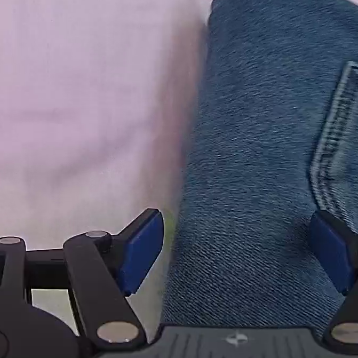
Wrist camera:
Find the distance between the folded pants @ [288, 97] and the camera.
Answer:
The depth is 18.5 centimeters.
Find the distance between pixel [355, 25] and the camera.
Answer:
The depth is 20.6 centimeters.
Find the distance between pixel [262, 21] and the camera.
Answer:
The depth is 19.8 centimeters.
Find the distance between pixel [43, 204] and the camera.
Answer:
The depth is 17.2 centimeters.
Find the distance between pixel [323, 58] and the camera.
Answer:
The depth is 19.6 centimeters.
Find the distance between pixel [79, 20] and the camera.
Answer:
The depth is 21.0 centimeters.
